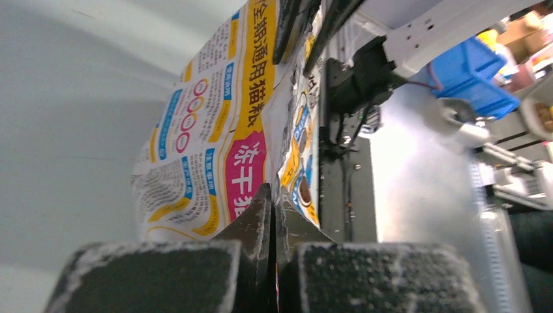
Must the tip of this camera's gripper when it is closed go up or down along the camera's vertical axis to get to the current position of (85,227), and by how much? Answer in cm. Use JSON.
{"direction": "down", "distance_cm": 6.1}

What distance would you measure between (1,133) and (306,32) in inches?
13.59

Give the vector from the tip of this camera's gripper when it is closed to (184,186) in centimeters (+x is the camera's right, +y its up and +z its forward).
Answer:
(-6.7, -0.4, 5.8)

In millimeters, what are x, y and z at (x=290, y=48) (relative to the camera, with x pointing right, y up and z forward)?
(8, 68, 176)

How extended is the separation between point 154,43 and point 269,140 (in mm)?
353

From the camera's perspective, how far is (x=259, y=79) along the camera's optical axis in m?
0.19

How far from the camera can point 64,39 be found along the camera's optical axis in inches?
14.19

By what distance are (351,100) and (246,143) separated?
0.37 m

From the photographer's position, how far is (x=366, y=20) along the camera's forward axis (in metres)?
0.72

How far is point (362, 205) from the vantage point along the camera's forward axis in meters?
0.50

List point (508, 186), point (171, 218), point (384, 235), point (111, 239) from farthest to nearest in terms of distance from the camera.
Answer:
point (508, 186)
point (384, 235)
point (111, 239)
point (171, 218)

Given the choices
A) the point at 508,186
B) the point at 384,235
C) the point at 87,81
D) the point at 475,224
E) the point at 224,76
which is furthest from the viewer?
the point at 508,186

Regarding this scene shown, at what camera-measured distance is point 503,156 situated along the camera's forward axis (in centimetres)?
77.7

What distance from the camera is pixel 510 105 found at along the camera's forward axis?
2.433 feet

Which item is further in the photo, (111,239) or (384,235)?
(384,235)

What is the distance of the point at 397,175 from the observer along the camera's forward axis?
57.7 cm

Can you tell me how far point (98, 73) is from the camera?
0.37m

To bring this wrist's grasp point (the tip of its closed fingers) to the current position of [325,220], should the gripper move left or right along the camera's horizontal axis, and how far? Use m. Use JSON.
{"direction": "right", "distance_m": 0.080}

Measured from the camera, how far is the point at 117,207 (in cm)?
32.7

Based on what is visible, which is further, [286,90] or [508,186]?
[508,186]

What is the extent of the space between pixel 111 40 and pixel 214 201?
0.34 meters

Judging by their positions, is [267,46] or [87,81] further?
[87,81]

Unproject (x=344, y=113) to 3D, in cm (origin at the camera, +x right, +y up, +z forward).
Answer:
(12.6, 8.3, 53.3)

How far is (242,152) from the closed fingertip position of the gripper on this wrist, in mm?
39

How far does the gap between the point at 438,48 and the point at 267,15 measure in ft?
0.95

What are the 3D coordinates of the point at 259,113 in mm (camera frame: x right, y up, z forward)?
(-12, 28, 182)

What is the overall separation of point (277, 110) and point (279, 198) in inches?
2.53
